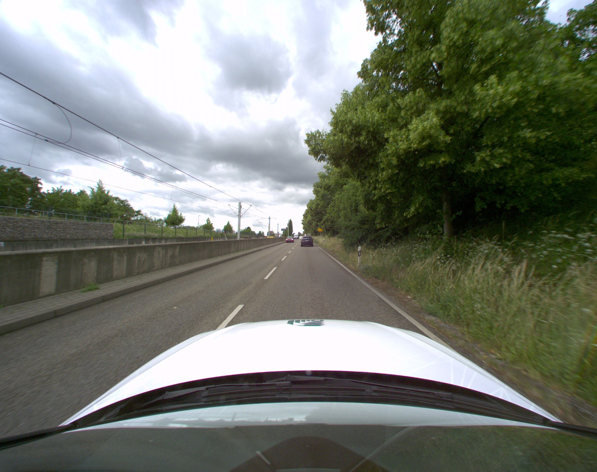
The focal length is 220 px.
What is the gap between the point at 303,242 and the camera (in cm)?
3061

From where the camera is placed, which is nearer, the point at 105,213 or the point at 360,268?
the point at 360,268

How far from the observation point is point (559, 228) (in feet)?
18.7

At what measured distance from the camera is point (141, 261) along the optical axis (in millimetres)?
7977

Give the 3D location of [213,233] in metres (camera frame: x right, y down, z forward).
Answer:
(-16.26, -0.30, 40.56)

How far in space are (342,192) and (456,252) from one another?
1313 centimetres

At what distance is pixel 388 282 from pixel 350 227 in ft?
27.4

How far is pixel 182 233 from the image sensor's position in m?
29.5

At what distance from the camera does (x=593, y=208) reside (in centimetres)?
547

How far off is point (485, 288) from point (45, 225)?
2071 centimetres

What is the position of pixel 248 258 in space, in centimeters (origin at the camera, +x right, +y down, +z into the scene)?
(-377, 164, 1545)

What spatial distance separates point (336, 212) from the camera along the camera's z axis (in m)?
19.6

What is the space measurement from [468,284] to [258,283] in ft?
18.3

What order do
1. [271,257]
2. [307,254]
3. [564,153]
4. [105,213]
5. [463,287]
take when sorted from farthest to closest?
[105,213] → [307,254] → [271,257] → [564,153] → [463,287]

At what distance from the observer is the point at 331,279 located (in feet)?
25.7

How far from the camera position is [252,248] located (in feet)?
78.4

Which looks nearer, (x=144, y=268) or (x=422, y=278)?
(x=422, y=278)

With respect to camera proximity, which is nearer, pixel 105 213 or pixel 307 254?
pixel 307 254

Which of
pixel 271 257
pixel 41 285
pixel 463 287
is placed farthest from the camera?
pixel 271 257

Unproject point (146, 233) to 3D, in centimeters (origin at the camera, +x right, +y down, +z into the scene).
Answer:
(-1606, -16, 2303)

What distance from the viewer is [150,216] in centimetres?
6600

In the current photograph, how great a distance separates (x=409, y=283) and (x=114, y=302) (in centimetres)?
740

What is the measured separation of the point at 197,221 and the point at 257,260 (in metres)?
35.5
